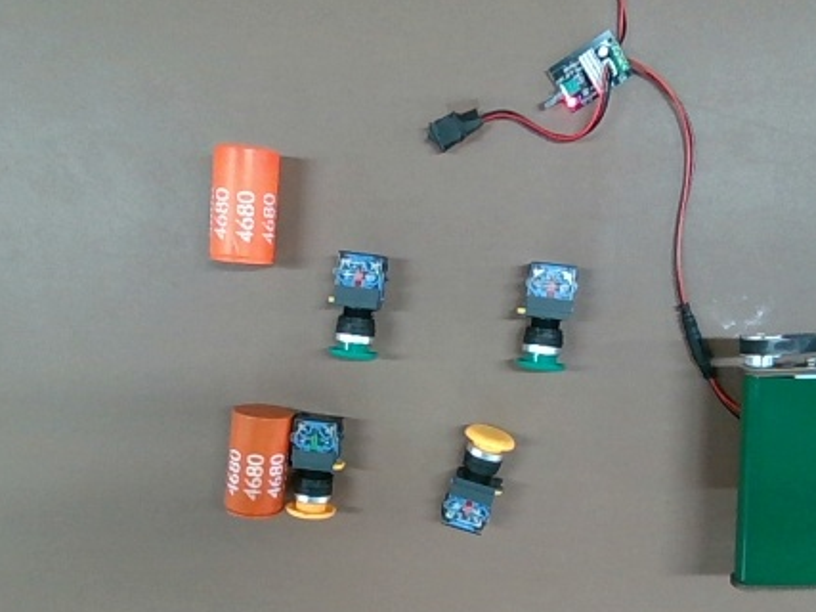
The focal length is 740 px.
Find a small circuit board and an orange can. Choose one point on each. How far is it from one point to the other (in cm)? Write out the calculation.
Small circuit board: pixel (581, 71), depth ~ 51.6 cm
Orange can: pixel (241, 174), depth ~ 51.2 cm
Difference across the image ~ 24.8 cm
Depth difference = 51.6 - 51.2 = 0.4 cm
Straight-line distance = sqrt(difference across the image**2 + depth difference**2) = sqrt(24.8**2 + 0.4**2) = 24.8 cm
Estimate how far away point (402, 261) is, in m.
0.557
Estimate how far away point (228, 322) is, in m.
0.573
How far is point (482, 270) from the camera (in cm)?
55.6
